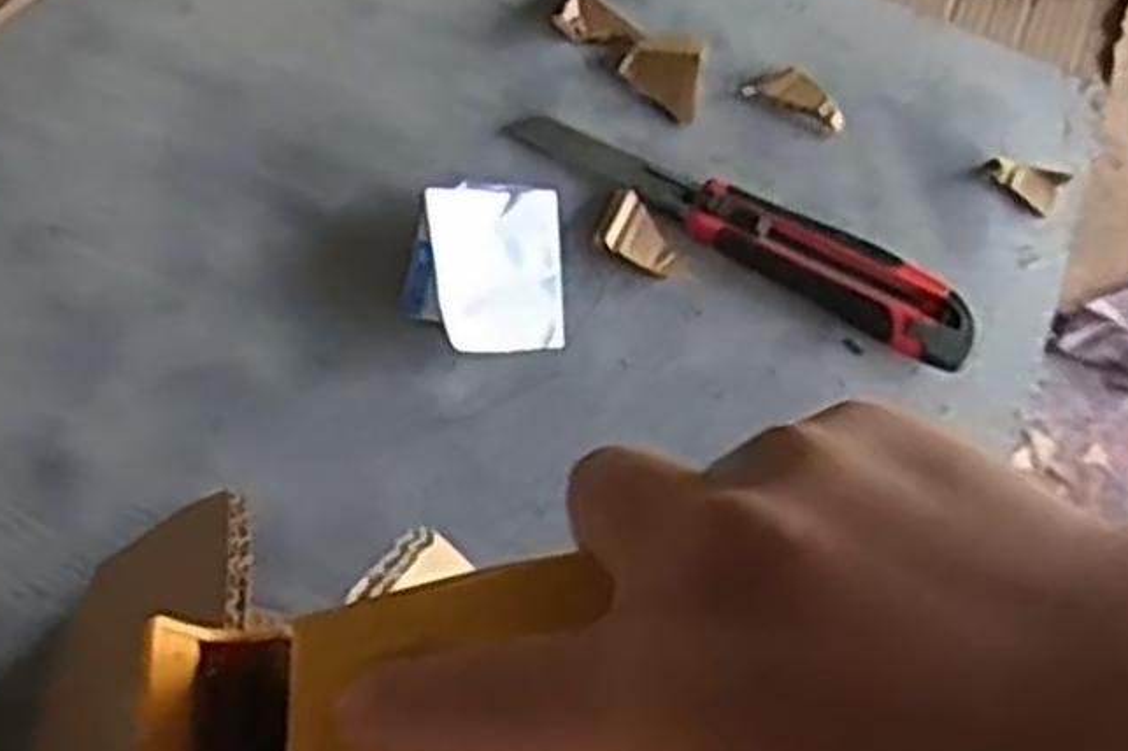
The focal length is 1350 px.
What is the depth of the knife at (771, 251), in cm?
63.7
